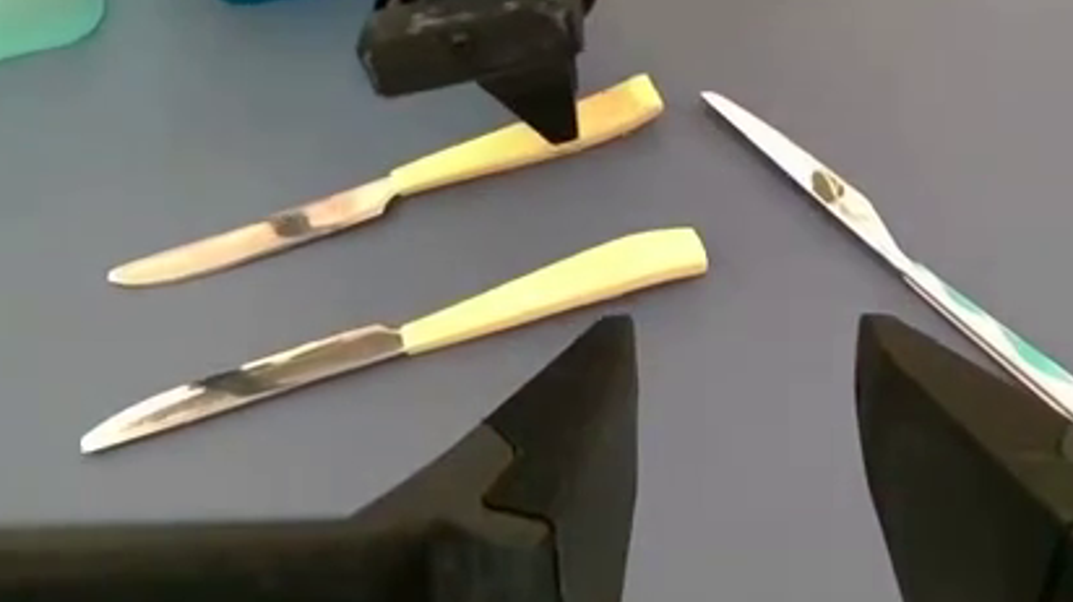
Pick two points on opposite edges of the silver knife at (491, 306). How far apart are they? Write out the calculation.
Actual span ≈ 20.8 cm
Endpoints: (110, 418), (703, 244)
Apparent span = √((703 − 110)² + (418 − 244)²) = 618 px
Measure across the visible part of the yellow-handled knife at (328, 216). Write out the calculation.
Actual span ≈ 20.7 cm
Endpoints: (140, 286), (656, 96)
Apparent span = √((656 − 140)² + (286 − 96)²) = 550 px
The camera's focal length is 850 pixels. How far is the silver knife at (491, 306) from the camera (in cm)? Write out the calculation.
Depth = focal length × actual span ÷ apparent span = 850 × 20.8 ÷ 618 = 28.6 cm
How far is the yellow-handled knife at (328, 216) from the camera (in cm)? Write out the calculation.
Depth = focal length × actual span ÷ apparent span = 850 × 20.7 ÷ 550 = 32.0 cm
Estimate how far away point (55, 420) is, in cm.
28.3
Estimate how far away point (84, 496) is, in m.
0.269
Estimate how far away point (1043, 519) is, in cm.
6.3
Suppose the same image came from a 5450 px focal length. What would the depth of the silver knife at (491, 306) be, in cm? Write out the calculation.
Depth = focal length × actual span ÷ apparent span = 5450 × 20.8 ÷ 618 = 183.4 cm
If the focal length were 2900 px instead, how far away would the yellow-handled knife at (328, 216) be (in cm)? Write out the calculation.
Depth = focal length × actual span ÷ apparent span = 2900 × 20.7 ÷ 550 = 109.1 cm
